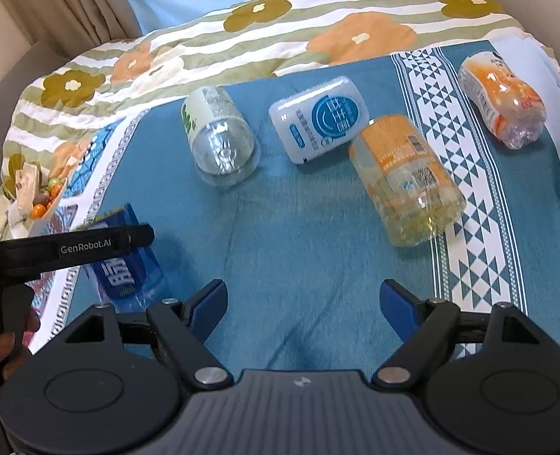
So which is further, the point at (210, 362) or the point at (342, 237)?
(A) the point at (342, 237)
(B) the point at (210, 362)

A

Is it the point at (450, 277) or the point at (113, 45) that's closer to the camera?
(A) the point at (113, 45)
(B) the point at (450, 277)

B

Quick check: how far is the point at (468, 176) from the point at (274, 84)?
(A) 0.269 metres
(B) 0.727 metres
(C) 0.164 metres
(D) 0.442 metres

A

how far apart the point at (262, 179) and the point at (450, 277)
(A) 0.668 metres
(B) 0.285 metres
(C) 0.187 metres
(D) 0.436 metres

C

Which one is deeper in the image, the point at (262, 179) or the point at (274, 84)?
(A) the point at (262, 179)
(B) the point at (274, 84)

B

The point at (342, 237) from the point at (113, 45), distance?
(A) 2.597 metres
(B) 1.645 metres

B

